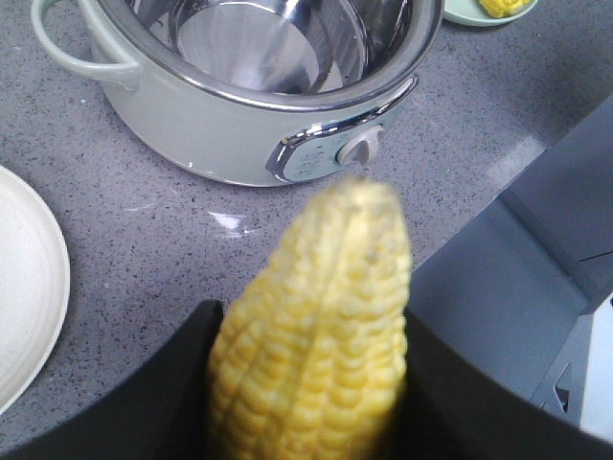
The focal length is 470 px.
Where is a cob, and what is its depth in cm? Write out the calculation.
Position in the image: (305, 376)
Endpoints: (226, 315), (404, 324)
Span in the image = sqrt((404 - 226)^2 + (324 - 315)^2) = 178 px
Actual span ≈ 3.4 cm
Distance from the camera = focal length * actual span / span in the image = 470 * 3.4 / 178 = 9.0 cm
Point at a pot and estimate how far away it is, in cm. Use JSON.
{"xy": [261, 93], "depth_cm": 27.0}
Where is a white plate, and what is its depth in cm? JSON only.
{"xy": [34, 267], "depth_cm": 31.9}
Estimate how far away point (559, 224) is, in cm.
133.8
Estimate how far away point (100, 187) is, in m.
0.360
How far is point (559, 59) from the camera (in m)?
0.537
